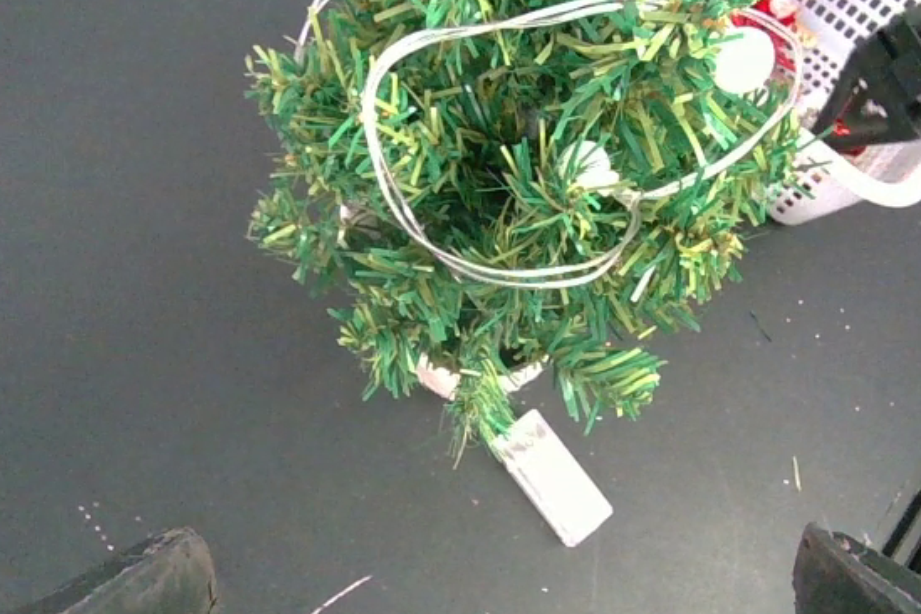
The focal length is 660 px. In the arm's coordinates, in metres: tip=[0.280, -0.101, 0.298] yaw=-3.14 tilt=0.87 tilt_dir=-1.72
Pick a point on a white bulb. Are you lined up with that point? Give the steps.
White bulb: at (745, 57)
Spot straight below the gripper: (415, 607)
Offset right in the image ≈ 0.059 m
Offset up in the image ≈ 0.119 m
Image right, in the arm's axes = (cos(yaw), sin(yaw)) = (cos(-3.14), sin(-3.14)) = (-1.000, -0.002)
Image up, in the arm's axes = (-sin(yaw), cos(yaw)) = (0.002, -1.000)
Move = offset right × image right + offset up × image up = 0.059 × (-1.000, -0.002) + 0.119 × (0.002, -1.000) = (-0.059, -0.119) m
Target = tip + move = (0.280, -0.101) + (-0.059, -0.119) = (0.221, -0.220) m
Length of the move = √((-0.059)² + (-0.119)²) = 0.133 m
Lined up (within 0.02 m)? 0.133 ≥ 0.02, so no
